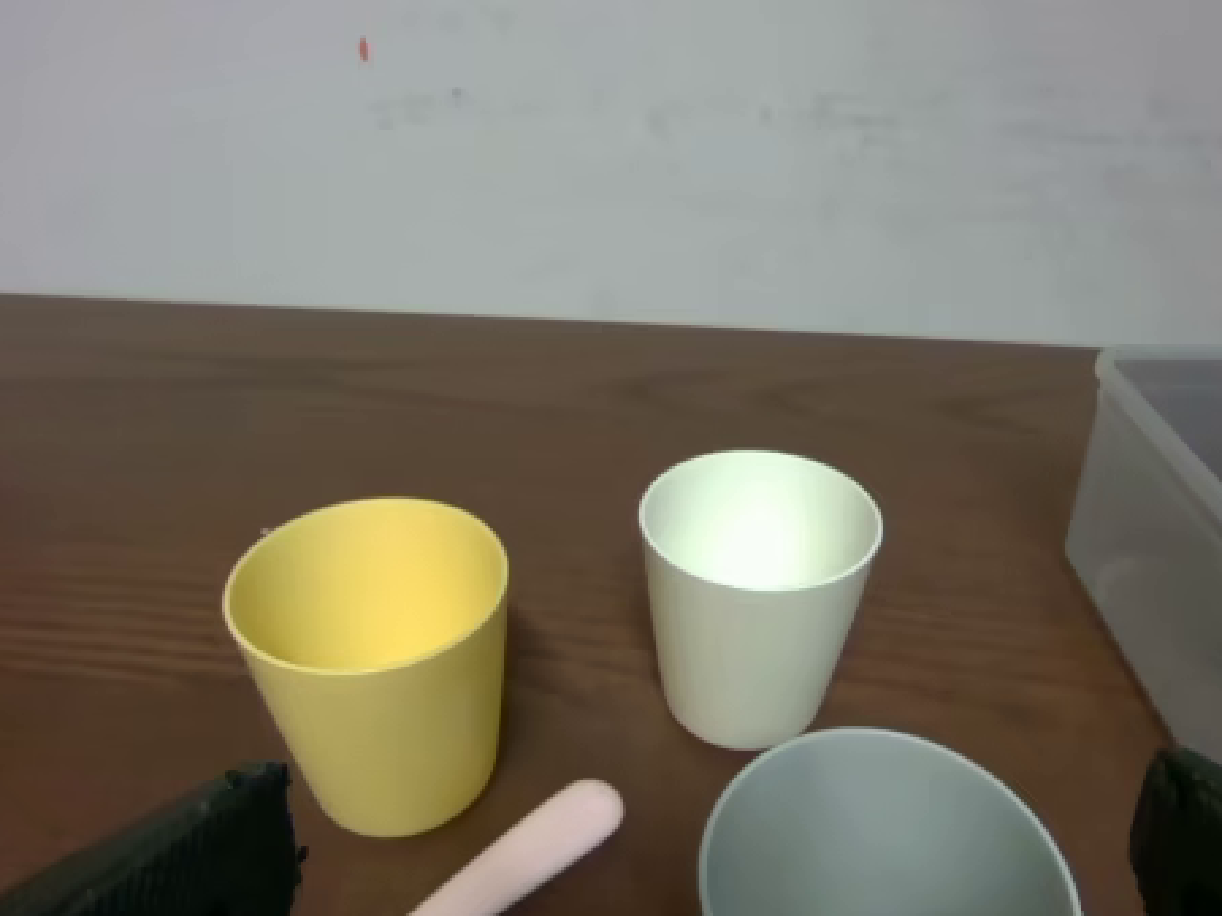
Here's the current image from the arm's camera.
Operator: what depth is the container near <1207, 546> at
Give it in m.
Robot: Roughly 0.282 m from the viewpoint.
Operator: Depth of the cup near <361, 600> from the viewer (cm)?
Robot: Approximately 28.4 cm.
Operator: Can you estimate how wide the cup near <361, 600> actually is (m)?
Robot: That'd be about 0.067 m.
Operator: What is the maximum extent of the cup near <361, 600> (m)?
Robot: Around 0.101 m, longest side.
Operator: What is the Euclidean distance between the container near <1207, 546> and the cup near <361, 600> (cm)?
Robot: They're about 27.4 cm apart.
